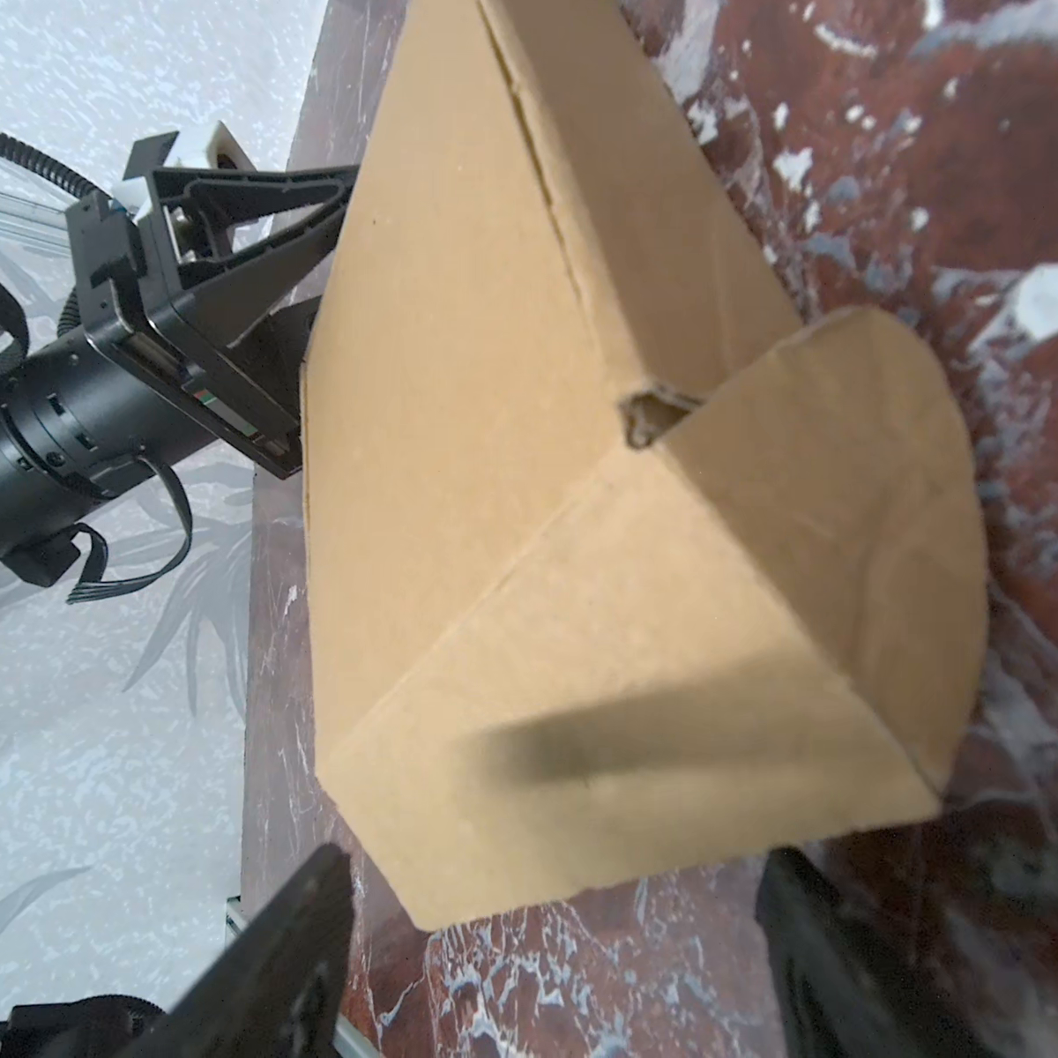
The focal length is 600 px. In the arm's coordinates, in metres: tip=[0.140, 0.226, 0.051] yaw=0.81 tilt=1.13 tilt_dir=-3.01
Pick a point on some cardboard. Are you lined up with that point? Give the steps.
Cardboard: pixel (649, 545)
Going straight down, the gripper lands at: (595, 860)
Offset right in the picture ≈ 0.032 m
Offset up in the picture ≈ 0.046 m
Picture right, in the arm's axes = (cos(yaw), sin(yaw)) = (cos(0.81), sin(0.81)) = (0.689, 0.724)
Picture up, in the arm's axes = (-sin(yaw), cos(yaw)) = (-0.724, 0.689)
Move = offset right × picture right + offset up × picture up = 0.032 × (0.689, 0.724) + 0.046 × (-0.724, 0.689) = (-0.011, 0.055) m
Goal = tip + move = (0.140, 0.226) + (-0.011, 0.055) = (0.129, 0.281) m
Length of the move = √((-0.011)² + 0.055²) = 0.056 m
Lined up (within 0.02 m)? 0.056 ≥ 0.02, so no
